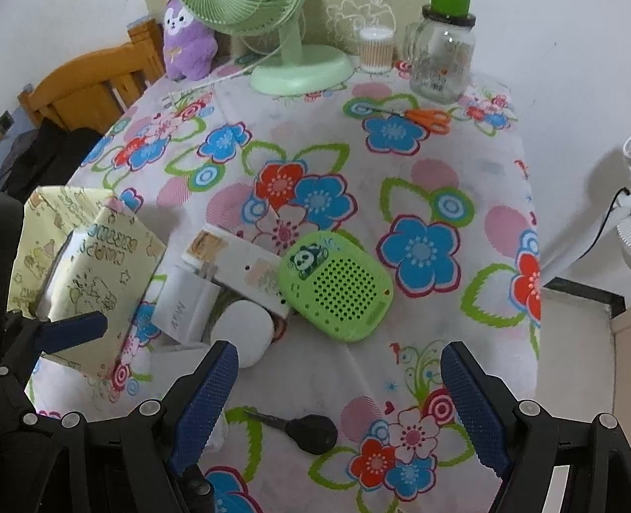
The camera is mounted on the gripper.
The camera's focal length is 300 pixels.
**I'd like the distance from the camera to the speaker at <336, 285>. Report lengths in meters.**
Approx. 0.241 meters.

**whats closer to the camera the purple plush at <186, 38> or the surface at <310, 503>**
The surface at <310, 503>.

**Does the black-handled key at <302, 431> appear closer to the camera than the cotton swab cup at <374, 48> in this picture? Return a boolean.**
True

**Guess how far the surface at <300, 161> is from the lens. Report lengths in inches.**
Approx. 13.4 inches.

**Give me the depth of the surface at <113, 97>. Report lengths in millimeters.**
Approx. 704 millimeters.

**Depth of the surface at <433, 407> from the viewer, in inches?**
Approx. 7.9 inches.

